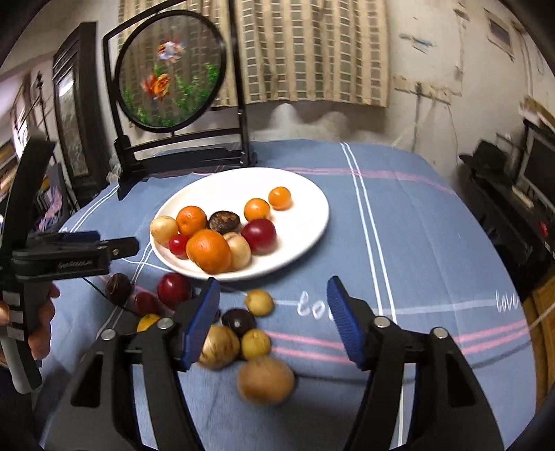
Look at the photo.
How do pixel <400, 118> and pixel <162, 164> compare, which is closer to the camera? Answer in JSON.

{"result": "pixel <162, 164>"}

Judging from the image, how far is pixel <454, 272> from pixel <113, 113> (cm)? No need to be exact. Answer in JSON.

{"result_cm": 74}

Please determine how far apart pixel <386, 346> and pixel <162, 164> are. Report lengths in cm. No need to be exact. Answer in JSON.

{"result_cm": 55}

Pixel <113, 113> — depth (cm)? No need to be exact. Answer in JSON.

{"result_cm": 37}

From this vantage point, how far off is pixel <386, 346> (cm)? No need to be exact. Answer in JSON.

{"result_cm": 6}

Let me know the depth of pixel <454, 272>. Report lengths in cm. No need to be exact. Answer in JSON.

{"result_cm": 19}

